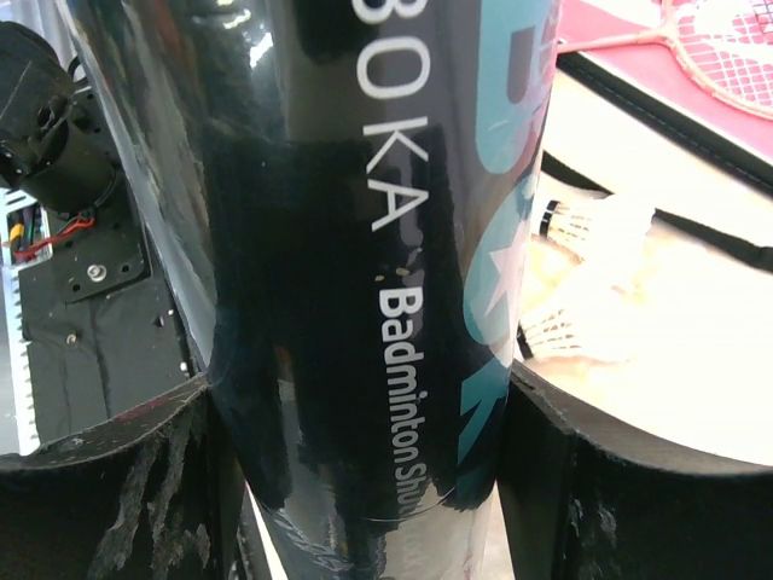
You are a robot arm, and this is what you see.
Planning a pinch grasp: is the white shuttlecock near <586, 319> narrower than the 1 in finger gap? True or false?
False.
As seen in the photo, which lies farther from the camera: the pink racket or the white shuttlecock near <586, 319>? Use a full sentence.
Given the pink racket and the white shuttlecock near <586, 319>, the farther one from the lens is the pink racket.
